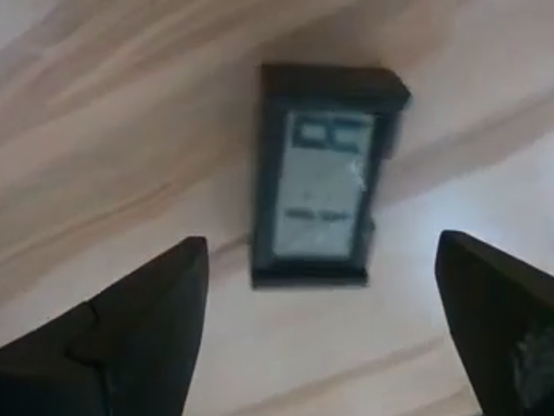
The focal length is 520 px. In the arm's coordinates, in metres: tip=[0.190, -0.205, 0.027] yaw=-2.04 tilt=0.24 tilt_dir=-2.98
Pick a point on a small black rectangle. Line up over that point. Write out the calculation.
Small black rectangle: pixel (317, 176)
Going straight down, the gripper lands at: (306, 184)
Error right in the picture ≈ 0.003 m
Error up in the picture ≈ 0.003 m
Picture right, in the arm's axes = (cos(yaw), sin(yaw)) = (cos(-2.04), sin(-2.04)) = (-0.452, -0.892)
Picture up, in the arm's axes = (-sin(yaw), cos(yaw)) = (0.892, -0.452)
Move = error right * picture right + error up * picture up = 0.003 * (-0.452, -0.892) + 0.003 * (0.892, -0.452) = (0.001, -0.004) m
Goal = tip + move = (0.190, -0.205) + (0.001, -0.004) = (0.191, -0.209) m
Distance to move = sqrt(0.001^2 + (-0.004)^2) = 0.004 m
Lined up before the move (within 0.02 m)? 0.004 < 0.02, so yes
